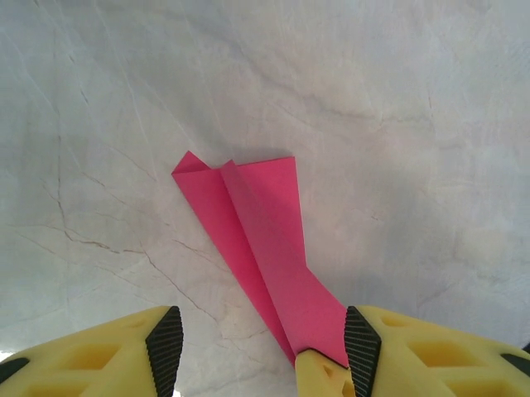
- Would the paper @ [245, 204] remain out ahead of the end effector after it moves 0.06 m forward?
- yep
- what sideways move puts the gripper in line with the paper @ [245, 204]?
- left 0.009 m
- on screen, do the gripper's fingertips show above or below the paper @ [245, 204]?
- below
